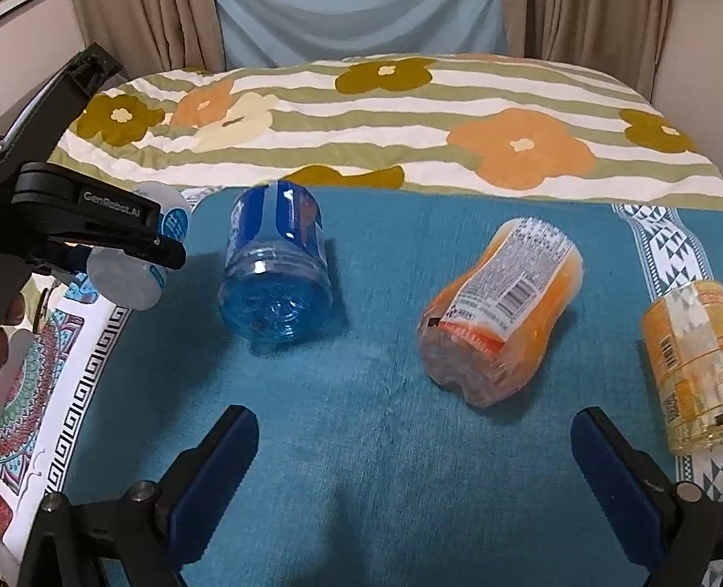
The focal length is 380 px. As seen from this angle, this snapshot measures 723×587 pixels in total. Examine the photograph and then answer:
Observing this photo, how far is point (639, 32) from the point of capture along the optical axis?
769mm

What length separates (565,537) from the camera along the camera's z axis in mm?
129

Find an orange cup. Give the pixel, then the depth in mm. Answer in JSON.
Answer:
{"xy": [502, 310], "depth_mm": 146}

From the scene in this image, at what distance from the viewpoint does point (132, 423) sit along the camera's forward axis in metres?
0.21

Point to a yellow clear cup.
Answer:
[697, 365]

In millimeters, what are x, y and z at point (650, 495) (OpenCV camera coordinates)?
(61, 44, 54)

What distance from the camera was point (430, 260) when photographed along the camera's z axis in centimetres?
24.8

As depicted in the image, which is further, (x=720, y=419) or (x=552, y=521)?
(x=552, y=521)

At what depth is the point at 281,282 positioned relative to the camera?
18.9cm

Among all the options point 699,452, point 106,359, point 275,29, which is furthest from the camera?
point 275,29

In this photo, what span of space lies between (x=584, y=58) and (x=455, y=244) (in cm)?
124.9

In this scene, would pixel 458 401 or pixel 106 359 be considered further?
pixel 106 359

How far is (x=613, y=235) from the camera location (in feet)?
0.77

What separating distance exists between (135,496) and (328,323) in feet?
0.56

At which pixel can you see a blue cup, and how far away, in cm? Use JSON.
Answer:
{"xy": [277, 267], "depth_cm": 18.5}

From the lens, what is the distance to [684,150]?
0.53 m

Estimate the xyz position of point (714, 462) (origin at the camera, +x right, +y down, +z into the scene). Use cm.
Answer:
(19.5, 9.6, 12.3)

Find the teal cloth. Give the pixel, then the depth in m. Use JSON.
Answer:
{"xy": [380, 438], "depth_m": 0.180}

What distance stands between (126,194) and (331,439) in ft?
0.53

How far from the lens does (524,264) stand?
163 mm

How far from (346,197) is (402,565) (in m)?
0.27
